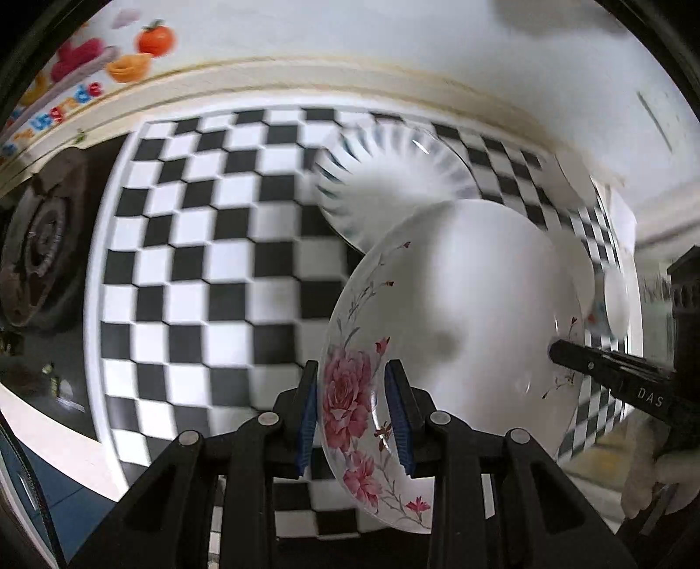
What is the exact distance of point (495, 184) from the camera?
0.320 metres

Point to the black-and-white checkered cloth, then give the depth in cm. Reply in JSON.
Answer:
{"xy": [210, 263], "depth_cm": 24.7}

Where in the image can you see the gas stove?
(40, 245)

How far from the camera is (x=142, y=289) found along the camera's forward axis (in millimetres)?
229

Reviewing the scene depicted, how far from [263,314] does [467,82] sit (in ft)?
1.404

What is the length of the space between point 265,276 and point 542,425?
27.2 centimetres

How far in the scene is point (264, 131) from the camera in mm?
274

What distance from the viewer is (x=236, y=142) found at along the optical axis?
267mm

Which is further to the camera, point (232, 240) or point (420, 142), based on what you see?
point (420, 142)

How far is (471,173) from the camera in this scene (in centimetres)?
30.4

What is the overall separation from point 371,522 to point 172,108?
617 mm

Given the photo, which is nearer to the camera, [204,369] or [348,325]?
[348,325]

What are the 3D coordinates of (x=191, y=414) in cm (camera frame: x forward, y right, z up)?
(22.4, -16.6, -11.8)

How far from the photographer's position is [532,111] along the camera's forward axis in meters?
0.299

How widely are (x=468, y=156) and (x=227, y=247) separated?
337mm

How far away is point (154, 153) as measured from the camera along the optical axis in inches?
9.61

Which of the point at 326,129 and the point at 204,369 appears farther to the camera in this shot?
the point at 326,129

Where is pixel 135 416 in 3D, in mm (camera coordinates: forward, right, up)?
(208, -245, -132)

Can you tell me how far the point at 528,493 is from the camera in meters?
0.044
